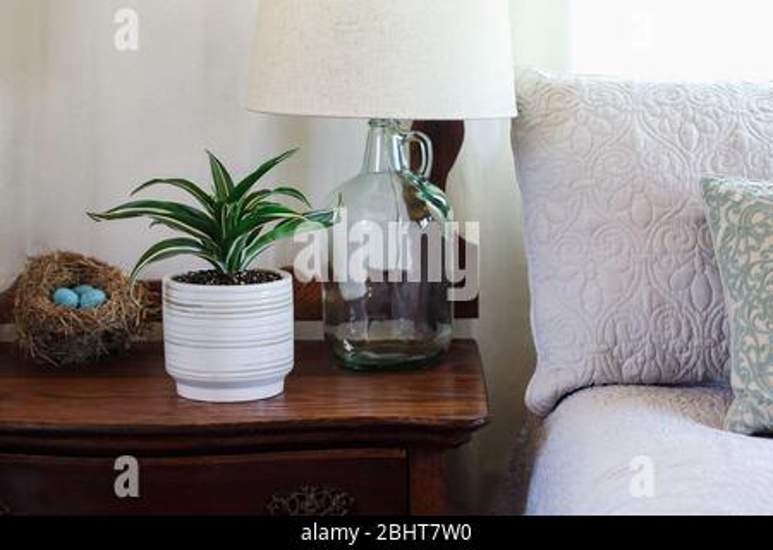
Please give distance of the white ceramic planter at column 229, row 339 from the green and white striped leaf at column 164, row 213. Answer in m.
0.16 m
How much distance separates the camera from the green and white striped leaf at column 164, row 213 in m?
1.80 m
Depth reading at the glass jug lamp base in m?
1.94 m
At what distance from the camera does the white ceramic planter appear in m?
1.79 m
